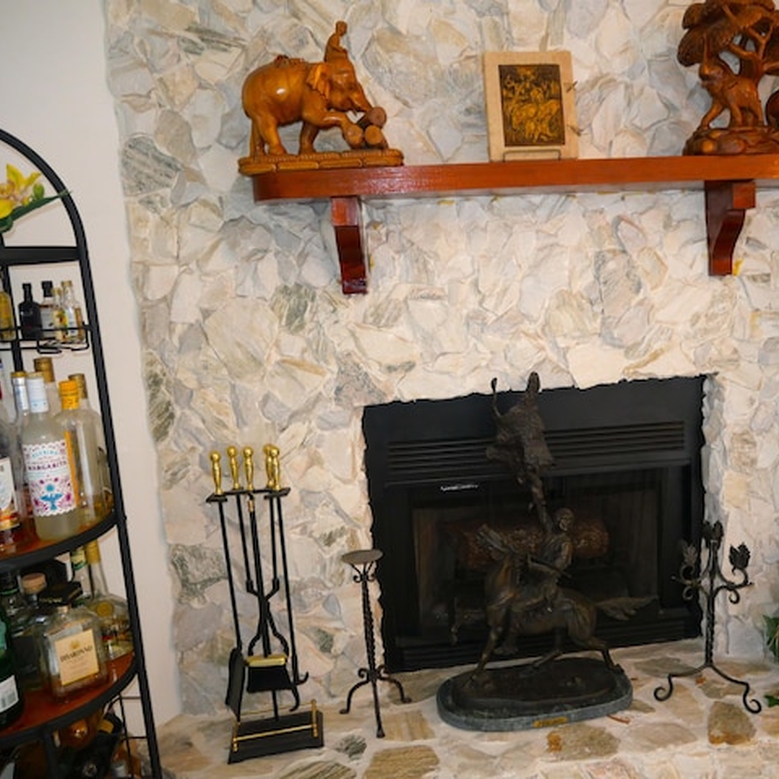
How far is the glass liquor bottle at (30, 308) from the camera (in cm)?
160.4
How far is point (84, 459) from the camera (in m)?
1.54
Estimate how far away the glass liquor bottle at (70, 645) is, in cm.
147.5
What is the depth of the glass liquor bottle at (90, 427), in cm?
160.7
